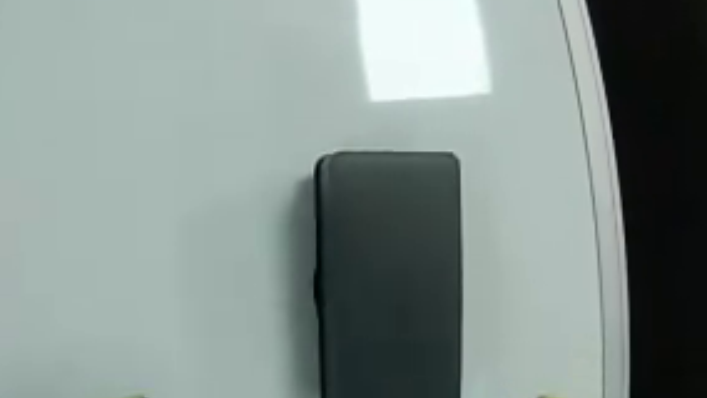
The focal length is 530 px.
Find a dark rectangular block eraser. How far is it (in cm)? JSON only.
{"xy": [384, 205], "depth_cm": 17.7}
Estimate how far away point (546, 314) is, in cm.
22.4
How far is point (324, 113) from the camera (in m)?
0.212
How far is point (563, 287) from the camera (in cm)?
22.5
